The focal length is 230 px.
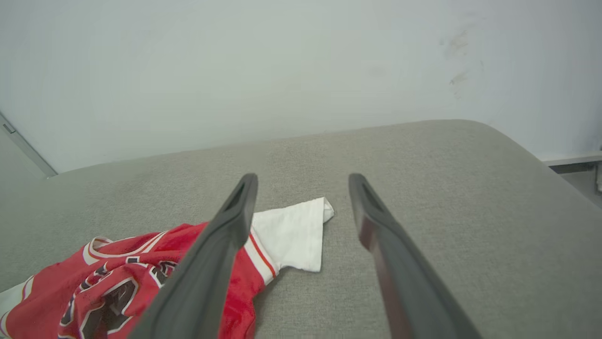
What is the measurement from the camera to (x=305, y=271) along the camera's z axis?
0.242 m

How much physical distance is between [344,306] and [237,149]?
0.359 meters

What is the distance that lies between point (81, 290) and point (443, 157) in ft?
1.551

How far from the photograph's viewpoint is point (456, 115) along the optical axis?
0.617 meters

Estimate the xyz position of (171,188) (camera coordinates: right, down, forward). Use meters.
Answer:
(-0.222, 0.038, 0.396)

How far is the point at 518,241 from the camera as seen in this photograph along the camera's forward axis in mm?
231

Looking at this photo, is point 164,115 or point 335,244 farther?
point 164,115

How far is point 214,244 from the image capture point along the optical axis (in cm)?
7.1

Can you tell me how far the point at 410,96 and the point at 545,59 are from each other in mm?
325

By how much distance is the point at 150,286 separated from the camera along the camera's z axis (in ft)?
0.654

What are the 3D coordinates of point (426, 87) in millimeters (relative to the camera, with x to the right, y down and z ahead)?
(327, -203, 581)

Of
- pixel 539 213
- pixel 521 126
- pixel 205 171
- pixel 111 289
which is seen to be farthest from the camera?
pixel 521 126

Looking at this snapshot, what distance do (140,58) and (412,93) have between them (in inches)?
27.93

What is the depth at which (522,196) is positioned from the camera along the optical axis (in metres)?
0.275

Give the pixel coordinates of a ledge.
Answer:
[569,157]

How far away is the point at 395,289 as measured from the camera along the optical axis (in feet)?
0.204

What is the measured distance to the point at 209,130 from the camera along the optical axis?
2.252 feet

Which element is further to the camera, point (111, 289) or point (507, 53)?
point (507, 53)
